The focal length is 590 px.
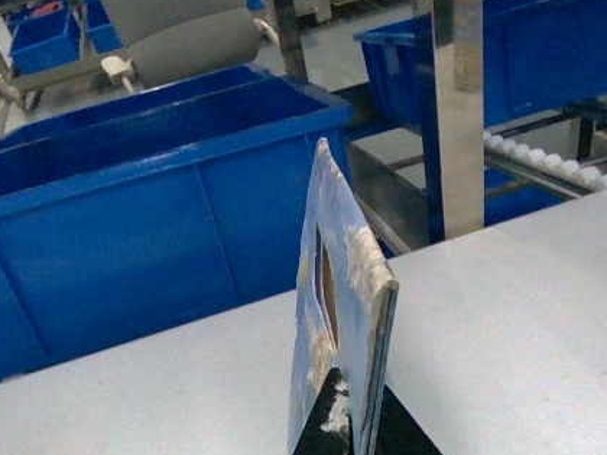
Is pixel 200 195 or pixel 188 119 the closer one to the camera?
pixel 200 195

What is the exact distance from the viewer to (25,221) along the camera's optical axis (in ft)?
1.65

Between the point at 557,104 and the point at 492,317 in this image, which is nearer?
the point at 492,317

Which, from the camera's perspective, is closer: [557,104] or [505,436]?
[505,436]

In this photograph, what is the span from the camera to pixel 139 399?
437mm

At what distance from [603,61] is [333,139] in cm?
62.2

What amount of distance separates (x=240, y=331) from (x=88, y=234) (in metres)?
0.17

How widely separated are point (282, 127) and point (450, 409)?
0.27m

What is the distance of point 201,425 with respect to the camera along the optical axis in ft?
1.33

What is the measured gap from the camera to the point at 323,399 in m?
0.08

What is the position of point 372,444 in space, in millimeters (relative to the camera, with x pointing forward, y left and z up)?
(79, -9, -30)

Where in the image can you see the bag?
[340, 291]

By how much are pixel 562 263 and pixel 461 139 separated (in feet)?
0.42

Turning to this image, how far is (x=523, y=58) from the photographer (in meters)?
0.91

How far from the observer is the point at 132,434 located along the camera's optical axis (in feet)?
1.35

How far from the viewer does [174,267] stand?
54.5cm

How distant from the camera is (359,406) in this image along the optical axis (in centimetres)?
8.0

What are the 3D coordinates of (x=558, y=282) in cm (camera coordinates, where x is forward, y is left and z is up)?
(45.5, -19.8, -4.3)
